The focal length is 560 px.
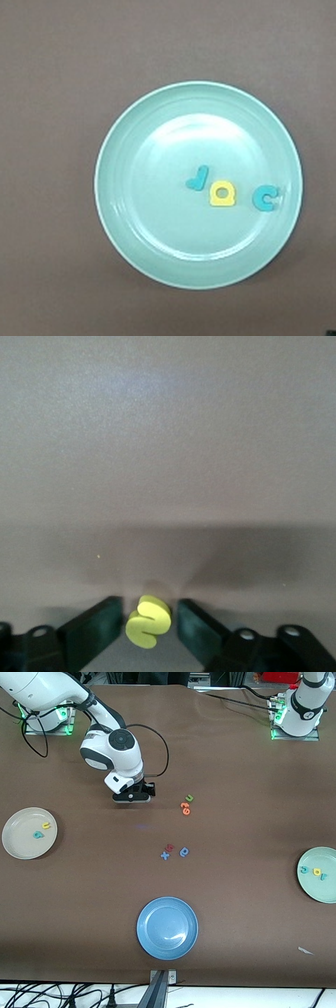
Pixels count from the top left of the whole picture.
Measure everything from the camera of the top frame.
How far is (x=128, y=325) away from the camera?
572 millimetres

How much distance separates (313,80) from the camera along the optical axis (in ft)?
1.777

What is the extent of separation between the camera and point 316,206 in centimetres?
54.5

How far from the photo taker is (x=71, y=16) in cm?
56.9

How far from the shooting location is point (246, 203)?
21.49 inches

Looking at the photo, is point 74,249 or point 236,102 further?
point 74,249

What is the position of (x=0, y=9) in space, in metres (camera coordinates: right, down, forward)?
(-0.173, -0.164, 0.579)

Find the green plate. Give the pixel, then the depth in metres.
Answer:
(163,219), 0.556 metres

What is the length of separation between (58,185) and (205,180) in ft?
0.489

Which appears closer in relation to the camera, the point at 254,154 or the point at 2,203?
the point at 254,154

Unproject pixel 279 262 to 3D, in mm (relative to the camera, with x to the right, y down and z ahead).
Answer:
(109, 92, 551)

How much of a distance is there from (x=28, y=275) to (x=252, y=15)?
34.6 cm

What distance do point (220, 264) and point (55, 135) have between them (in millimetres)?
209

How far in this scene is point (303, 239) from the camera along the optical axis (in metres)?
0.548

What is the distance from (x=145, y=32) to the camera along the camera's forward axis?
56.1 cm

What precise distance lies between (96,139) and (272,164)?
17.8cm

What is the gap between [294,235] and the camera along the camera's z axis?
54.8 cm
